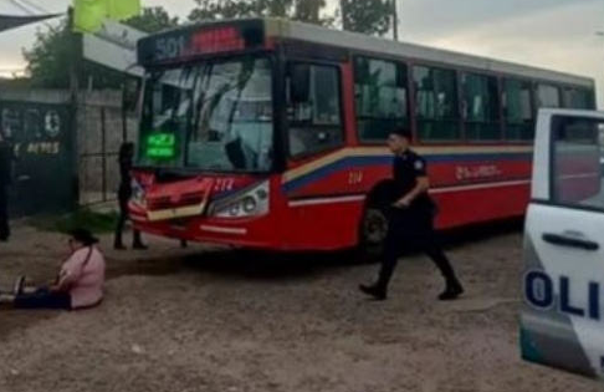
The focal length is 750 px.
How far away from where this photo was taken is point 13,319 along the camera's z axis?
6.54m

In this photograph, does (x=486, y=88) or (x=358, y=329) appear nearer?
(x=358, y=329)

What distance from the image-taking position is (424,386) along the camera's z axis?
4972 millimetres

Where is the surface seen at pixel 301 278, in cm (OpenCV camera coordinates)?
(-2, 92, 864)

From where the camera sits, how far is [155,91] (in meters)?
8.79

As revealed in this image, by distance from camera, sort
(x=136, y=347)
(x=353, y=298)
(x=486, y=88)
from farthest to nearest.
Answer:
(x=486, y=88), (x=353, y=298), (x=136, y=347)

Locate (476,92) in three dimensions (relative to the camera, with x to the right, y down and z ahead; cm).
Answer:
(255, -153, 1126)

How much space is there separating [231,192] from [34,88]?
68.3 feet

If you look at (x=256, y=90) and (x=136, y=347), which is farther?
(x=256, y=90)

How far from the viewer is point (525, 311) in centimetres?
411

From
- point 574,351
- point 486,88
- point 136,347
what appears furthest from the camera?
point 486,88

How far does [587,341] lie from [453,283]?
370 centimetres

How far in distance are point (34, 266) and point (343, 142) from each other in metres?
4.13

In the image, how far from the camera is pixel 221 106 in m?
8.09

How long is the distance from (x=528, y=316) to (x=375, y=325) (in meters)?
2.55

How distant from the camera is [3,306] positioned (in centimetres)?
696

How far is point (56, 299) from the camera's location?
22.6 feet

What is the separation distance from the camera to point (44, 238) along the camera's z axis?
37.6 ft

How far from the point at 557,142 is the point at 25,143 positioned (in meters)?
11.2

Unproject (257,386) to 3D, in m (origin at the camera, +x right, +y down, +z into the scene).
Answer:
(-0.29, 1.20, 4.86)

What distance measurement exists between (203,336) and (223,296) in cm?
156

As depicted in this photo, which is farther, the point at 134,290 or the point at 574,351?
the point at 134,290

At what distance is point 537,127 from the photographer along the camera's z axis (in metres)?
4.22
